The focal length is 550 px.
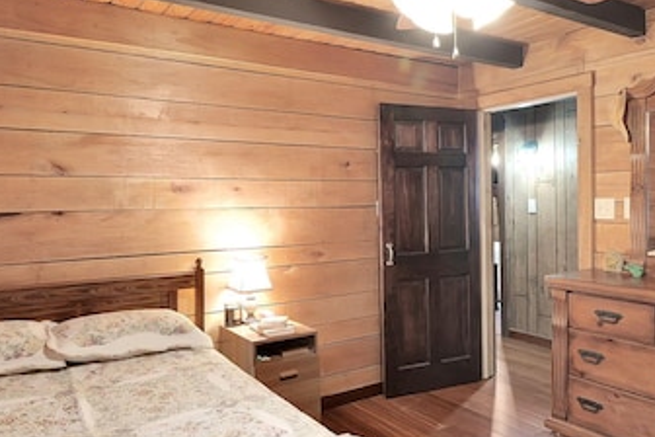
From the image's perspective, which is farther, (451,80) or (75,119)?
(451,80)

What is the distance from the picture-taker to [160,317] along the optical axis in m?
2.83

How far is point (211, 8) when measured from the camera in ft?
8.70

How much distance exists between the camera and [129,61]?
309cm

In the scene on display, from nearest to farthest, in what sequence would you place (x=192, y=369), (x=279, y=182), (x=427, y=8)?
(x=427, y=8), (x=192, y=369), (x=279, y=182)

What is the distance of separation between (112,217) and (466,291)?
2522mm

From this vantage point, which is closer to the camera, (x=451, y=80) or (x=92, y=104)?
(x=92, y=104)

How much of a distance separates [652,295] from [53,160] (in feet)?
9.98

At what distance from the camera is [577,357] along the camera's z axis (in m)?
2.85

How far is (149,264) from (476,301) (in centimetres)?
240

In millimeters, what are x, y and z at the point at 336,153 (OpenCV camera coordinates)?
(71, -448, 3743)

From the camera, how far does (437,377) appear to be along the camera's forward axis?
3.95m

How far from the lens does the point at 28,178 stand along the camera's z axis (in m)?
2.86

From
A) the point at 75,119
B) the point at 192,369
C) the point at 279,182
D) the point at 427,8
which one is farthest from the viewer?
the point at 279,182

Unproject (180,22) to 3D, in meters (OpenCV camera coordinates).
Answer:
(-0.82, -1.11, 3.16)

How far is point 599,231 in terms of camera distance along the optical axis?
3.30 m

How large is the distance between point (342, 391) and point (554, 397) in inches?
55.8

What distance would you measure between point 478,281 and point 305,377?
1699 millimetres

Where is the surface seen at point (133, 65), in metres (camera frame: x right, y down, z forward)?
(-1.06, -0.85, 3.10)

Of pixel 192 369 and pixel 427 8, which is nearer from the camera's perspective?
pixel 427 8

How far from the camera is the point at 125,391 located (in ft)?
7.25

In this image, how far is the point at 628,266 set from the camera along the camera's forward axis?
3.00 m

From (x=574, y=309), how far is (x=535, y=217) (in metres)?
2.38
